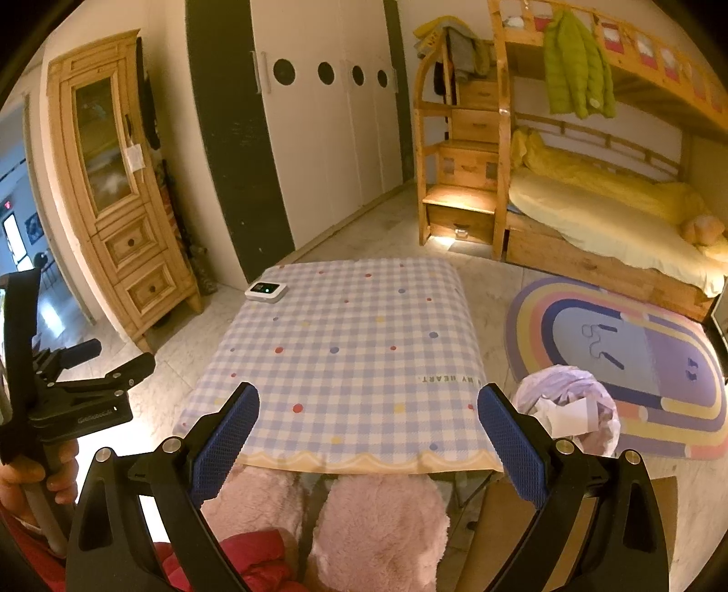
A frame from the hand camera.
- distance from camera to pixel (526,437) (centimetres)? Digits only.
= 6.9
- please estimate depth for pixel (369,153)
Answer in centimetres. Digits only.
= 194.4
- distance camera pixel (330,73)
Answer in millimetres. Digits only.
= 1289
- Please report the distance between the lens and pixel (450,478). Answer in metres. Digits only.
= 0.623
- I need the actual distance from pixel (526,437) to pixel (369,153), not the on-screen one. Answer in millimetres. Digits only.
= 2260
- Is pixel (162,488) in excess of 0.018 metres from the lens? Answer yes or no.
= Yes
